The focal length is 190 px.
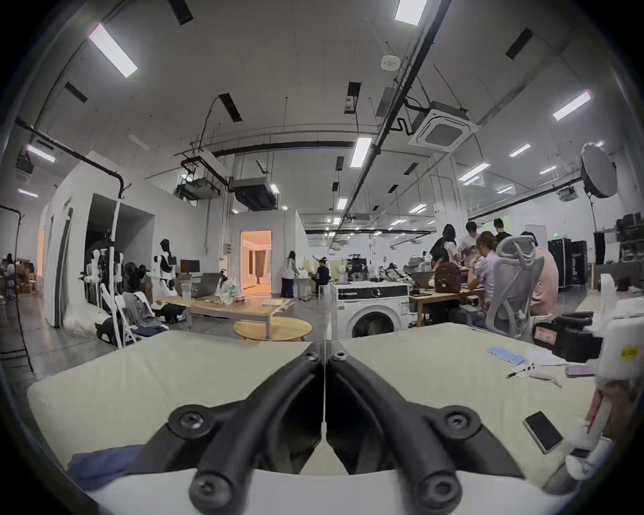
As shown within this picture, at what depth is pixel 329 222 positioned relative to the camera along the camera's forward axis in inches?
325.28

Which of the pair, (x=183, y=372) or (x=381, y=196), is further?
(x=381, y=196)

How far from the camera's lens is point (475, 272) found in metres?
1.250

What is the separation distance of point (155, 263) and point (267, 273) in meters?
3.882

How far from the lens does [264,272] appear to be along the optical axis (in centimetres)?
622.2

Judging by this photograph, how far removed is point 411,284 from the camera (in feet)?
5.303

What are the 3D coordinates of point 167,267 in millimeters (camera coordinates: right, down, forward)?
(-2789, 160, 2714)

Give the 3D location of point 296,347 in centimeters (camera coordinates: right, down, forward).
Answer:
(-14.0, 47.9, 94.2)

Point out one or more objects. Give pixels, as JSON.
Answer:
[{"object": "shirt", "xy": [101, 464]}, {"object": "black phone", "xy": [544, 432]}]

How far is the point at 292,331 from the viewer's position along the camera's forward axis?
1.641 m

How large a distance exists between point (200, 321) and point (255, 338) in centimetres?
250.4

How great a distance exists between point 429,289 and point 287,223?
5369 millimetres

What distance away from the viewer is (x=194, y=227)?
16.285 ft

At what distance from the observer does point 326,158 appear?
6.563 m

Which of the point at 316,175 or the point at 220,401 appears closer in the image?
the point at 220,401

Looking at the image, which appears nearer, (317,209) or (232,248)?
(232,248)

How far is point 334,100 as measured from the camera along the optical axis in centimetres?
376.0

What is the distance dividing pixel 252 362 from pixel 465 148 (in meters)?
8.069
